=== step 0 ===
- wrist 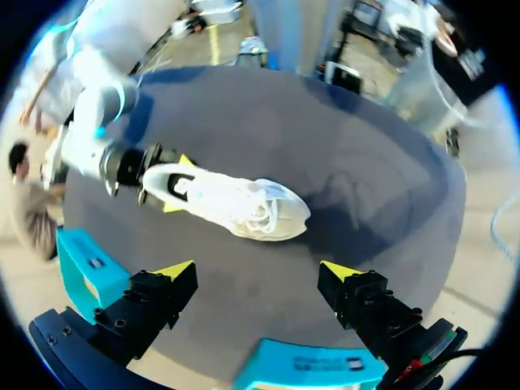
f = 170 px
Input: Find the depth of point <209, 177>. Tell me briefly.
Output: Point <209, 177> appears at a camera distance of 24.9 cm.
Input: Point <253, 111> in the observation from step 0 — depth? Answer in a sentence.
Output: The picture puts point <253, 111> in the observation from step 0 at a depth of 34.1 cm.
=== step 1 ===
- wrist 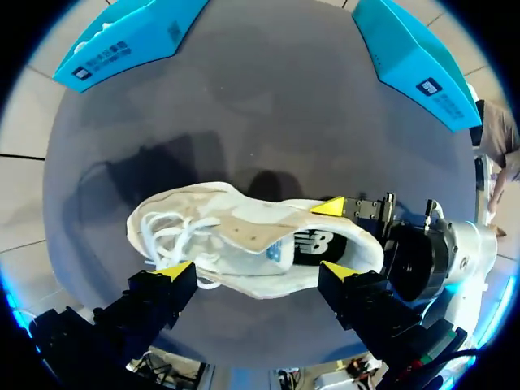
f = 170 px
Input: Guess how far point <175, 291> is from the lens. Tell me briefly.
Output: From the lens, point <175, 291> is about 7.5 cm away.
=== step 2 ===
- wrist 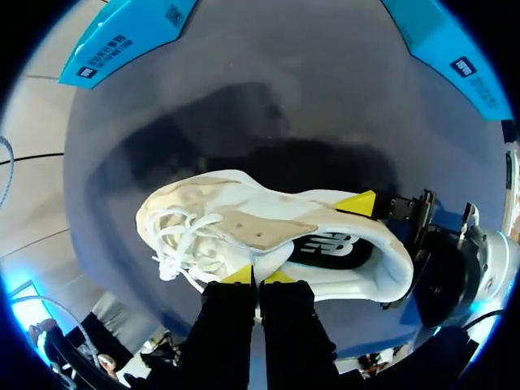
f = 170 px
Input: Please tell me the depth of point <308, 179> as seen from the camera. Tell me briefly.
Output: The camera is separated from point <308, 179> by 19.0 cm.
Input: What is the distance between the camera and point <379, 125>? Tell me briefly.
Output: The camera is separated from point <379, 125> by 16.1 cm.
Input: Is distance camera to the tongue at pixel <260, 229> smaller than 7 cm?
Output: no
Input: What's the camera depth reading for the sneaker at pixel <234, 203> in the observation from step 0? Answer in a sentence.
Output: From the lens, the sneaker at pixel <234, 203> in the observation from step 0 is about 24.3 cm away.
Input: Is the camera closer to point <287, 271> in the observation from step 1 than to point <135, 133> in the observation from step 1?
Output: yes
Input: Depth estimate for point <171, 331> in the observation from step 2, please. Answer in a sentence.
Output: From where the picture was taken, point <171, 331> in the observation from step 2 is about 29.9 cm away.
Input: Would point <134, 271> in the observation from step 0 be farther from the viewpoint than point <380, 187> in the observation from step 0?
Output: yes
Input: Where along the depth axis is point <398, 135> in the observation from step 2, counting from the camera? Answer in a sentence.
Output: Along the camera's viewing axis, point <398, 135> in the observation from step 2 is 15.7 cm out.
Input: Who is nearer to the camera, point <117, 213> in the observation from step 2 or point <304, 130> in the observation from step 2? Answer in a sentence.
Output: Of the two, point <117, 213> in the observation from step 2 and point <304, 130> in the observation from step 2, the one nearest the camera is point <304, 130> in the observation from step 2.
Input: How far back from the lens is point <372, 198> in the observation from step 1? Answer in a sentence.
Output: The camera sees point <372, 198> in the observation from step 1 at a depth of 22.9 cm.
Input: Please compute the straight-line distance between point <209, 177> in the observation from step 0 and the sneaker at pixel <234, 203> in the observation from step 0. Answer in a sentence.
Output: The 3D distance between point <209, 177> in the observation from step 0 and the sneaker at pixel <234, 203> in the observation from step 0 comes to 5.5 cm.
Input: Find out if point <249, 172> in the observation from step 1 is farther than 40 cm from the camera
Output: no
